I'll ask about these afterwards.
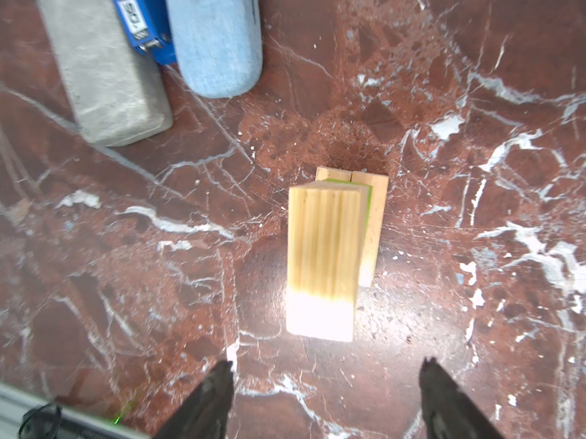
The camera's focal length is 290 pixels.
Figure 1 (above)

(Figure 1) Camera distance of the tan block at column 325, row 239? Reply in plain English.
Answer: 0.118 m, roughly.
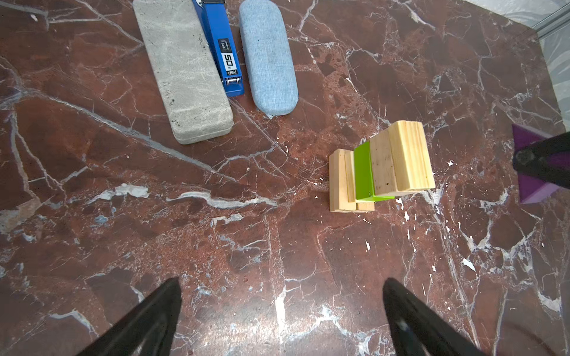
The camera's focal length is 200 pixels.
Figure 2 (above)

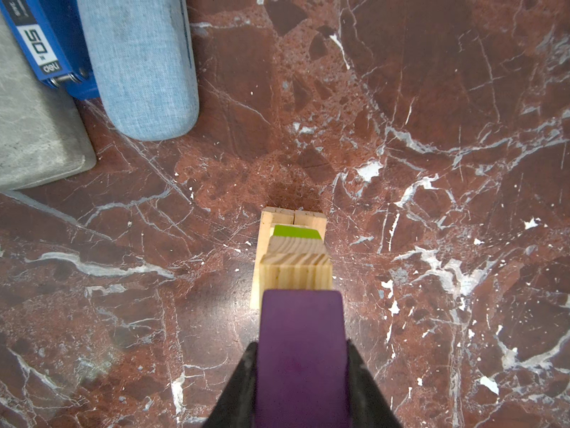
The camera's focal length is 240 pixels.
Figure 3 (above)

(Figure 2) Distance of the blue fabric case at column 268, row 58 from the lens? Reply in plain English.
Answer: 0.253 m, roughly.
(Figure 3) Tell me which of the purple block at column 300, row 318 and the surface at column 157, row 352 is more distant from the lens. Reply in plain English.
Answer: Probably the surface at column 157, row 352.
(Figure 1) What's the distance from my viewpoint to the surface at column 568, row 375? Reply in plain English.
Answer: Close to 0.200 m.
